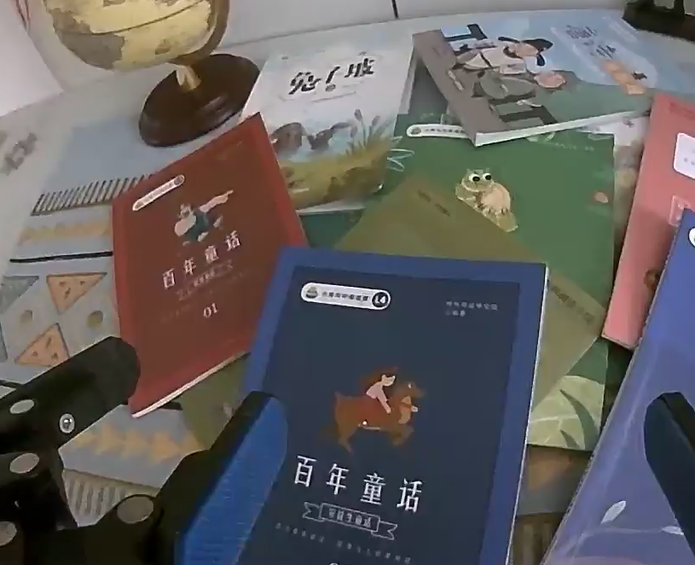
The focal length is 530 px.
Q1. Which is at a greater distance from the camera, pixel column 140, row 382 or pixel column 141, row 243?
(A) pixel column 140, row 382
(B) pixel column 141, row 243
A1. (B) pixel column 141, row 243

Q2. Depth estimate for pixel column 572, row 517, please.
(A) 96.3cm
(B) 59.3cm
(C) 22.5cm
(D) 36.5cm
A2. (C) 22.5cm

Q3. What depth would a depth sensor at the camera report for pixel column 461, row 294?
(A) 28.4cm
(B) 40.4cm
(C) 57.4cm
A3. (A) 28.4cm

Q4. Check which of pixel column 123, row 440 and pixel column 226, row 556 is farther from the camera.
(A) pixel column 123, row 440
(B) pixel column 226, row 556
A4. (A) pixel column 123, row 440

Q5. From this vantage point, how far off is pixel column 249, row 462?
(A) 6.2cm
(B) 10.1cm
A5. (B) 10.1cm

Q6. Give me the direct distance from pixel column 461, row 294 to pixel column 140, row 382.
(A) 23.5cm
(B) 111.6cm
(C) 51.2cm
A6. (A) 23.5cm

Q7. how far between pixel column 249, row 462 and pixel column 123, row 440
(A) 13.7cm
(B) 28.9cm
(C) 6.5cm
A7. (B) 28.9cm

